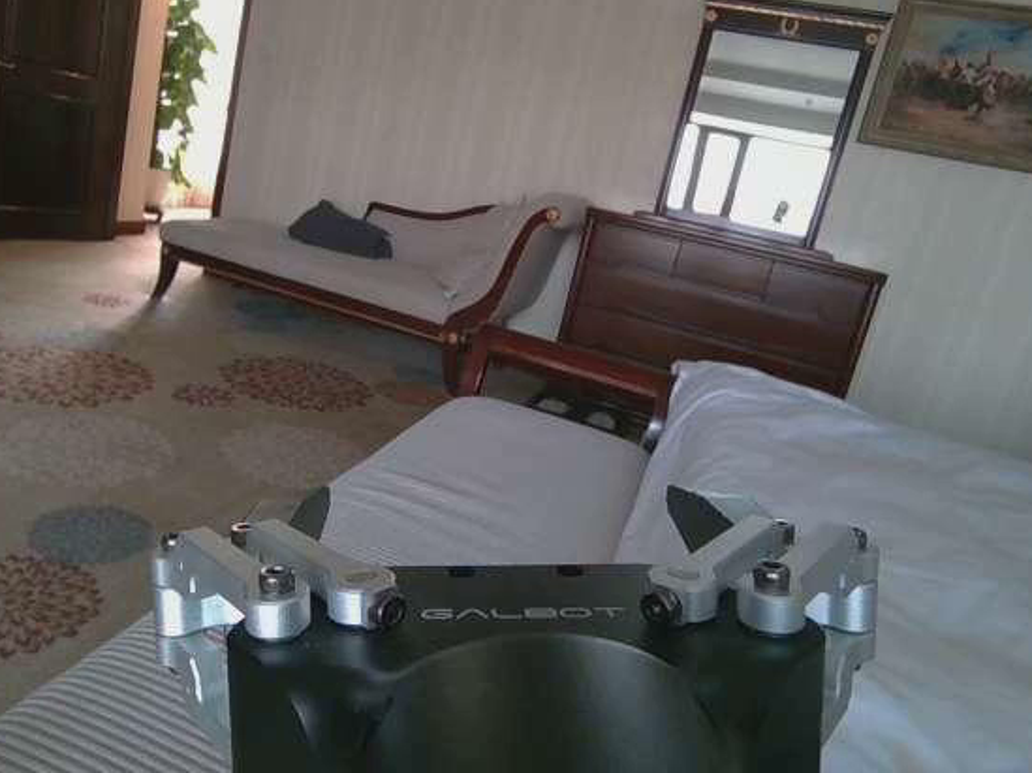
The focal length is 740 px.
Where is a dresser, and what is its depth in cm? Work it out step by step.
Pixel: (720, 294)
Endpoints: (576, 274), (864, 336)
Span in pixels = √((864 − 576)² + (336 − 274)²) = 295 px
Physical span ≈ 109.2 cm
Depth = focal length × physical span ÷ span in pixels = 740 × 109.2 ÷ 295 = 273.9 cm
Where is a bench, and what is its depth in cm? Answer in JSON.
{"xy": [478, 480], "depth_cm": 117.6}
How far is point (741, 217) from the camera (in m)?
3.17
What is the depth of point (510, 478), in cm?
121.2
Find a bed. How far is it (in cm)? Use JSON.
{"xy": [908, 531], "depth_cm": 85.3}
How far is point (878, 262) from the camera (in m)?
3.04
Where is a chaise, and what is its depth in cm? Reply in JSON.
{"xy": [363, 256], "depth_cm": 345.3}
